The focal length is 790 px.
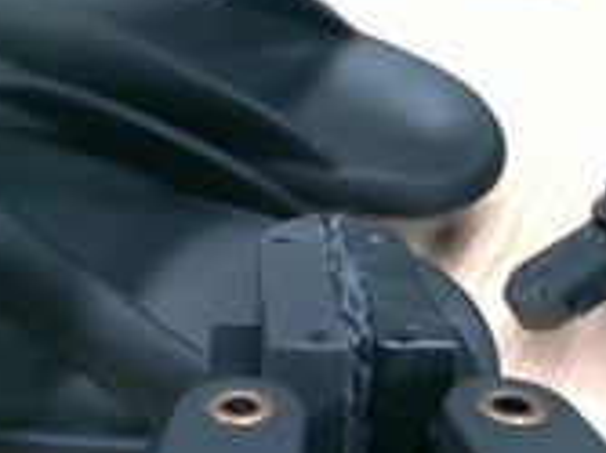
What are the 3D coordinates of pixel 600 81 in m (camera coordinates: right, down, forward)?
(0.161, -0.078, 0.446)

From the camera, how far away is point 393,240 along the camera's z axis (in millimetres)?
115

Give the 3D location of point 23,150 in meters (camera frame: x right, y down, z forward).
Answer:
(-0.092, -0.025, 0.255)

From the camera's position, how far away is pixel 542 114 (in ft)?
1.358

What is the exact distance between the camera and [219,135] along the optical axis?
0.270 m

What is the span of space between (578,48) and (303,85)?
0.713 feet

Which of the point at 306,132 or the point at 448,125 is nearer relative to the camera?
the point at 306,132

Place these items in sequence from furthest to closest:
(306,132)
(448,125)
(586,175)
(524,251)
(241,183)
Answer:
(586,175) > (524,251) > (448,125) > (306,132) > (241,183)

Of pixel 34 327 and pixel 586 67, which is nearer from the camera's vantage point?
pixel 34 327

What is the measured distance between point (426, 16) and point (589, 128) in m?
0.103

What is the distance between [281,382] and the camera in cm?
8.3

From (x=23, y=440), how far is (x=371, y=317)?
0.152 meters

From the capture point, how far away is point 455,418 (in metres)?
0.074

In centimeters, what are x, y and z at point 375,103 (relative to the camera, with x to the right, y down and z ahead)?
(2.8, -4.8, 31.4)

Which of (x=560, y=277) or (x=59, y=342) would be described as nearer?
(x=59, y=342)

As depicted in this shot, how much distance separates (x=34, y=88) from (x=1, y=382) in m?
0.096

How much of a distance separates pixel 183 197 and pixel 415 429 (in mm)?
194

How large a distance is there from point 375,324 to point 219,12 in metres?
0.260

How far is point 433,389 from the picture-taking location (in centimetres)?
8.4

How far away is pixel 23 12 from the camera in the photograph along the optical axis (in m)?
0.251

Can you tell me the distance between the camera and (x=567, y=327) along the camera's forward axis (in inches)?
13.18

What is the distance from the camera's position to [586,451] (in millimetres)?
69

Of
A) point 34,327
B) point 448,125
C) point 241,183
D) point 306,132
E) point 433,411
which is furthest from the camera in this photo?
point 448,125
